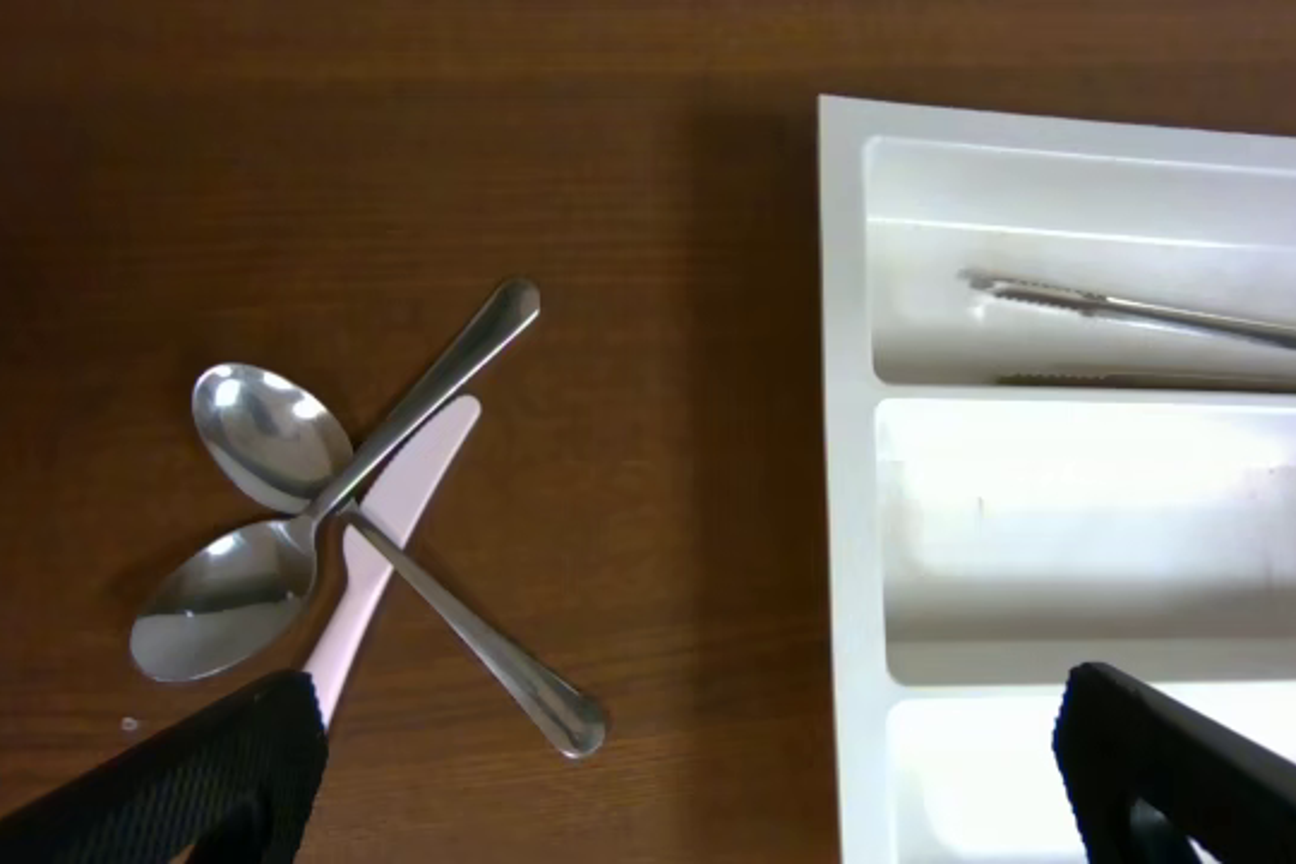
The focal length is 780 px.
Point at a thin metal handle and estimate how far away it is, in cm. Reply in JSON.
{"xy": [562, 711], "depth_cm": 28.3}
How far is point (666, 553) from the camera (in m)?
0.301
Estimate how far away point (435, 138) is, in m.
0.329
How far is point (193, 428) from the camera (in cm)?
29.1
